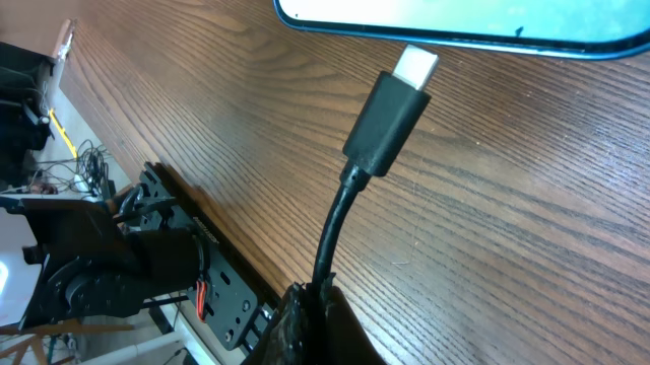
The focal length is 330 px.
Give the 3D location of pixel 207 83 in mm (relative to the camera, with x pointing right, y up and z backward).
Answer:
(-135, 115, -388)

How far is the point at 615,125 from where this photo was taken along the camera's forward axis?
0.607 feet

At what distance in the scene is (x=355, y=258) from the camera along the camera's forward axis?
0.27 meters

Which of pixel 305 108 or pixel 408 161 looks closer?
pixel 408 161

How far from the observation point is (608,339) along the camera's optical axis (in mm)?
183

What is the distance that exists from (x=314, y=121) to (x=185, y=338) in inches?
72.13

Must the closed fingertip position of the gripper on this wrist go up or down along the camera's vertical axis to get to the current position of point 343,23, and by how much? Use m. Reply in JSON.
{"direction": "up", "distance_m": 0.068}

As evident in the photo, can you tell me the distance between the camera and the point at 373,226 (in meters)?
0.26

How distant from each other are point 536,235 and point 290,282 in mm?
202

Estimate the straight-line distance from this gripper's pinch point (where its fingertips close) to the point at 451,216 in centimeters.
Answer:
16.5

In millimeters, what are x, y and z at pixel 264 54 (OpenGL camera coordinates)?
(-59, 131, -339)

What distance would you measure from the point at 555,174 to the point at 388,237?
117 millimetres

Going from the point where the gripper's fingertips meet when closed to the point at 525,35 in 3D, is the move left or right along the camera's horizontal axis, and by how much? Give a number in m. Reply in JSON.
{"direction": "right", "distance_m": 0.030}

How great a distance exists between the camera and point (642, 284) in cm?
17.7

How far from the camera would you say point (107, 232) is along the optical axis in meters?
0.25

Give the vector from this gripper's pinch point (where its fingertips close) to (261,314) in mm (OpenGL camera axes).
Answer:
(-55, -87, -205)

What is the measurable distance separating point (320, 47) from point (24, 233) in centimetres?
26.3

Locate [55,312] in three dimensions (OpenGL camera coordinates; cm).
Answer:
(-18.1, -9.0, -22.1)

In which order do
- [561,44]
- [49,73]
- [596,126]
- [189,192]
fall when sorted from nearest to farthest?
[561,44] → [596,126] → [189,192] → [49,73]

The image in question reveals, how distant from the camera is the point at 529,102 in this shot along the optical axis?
20.9 centimetres

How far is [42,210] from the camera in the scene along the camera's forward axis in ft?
0.77

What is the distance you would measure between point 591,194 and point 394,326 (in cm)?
15.8

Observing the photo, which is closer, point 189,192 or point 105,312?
point 105,312

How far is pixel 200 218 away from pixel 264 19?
0.22 meters

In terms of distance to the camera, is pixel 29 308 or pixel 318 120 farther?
pixel 318 120

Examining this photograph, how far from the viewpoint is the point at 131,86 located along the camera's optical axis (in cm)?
48.8

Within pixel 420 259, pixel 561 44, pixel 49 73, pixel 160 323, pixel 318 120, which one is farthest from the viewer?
pixel 49 73
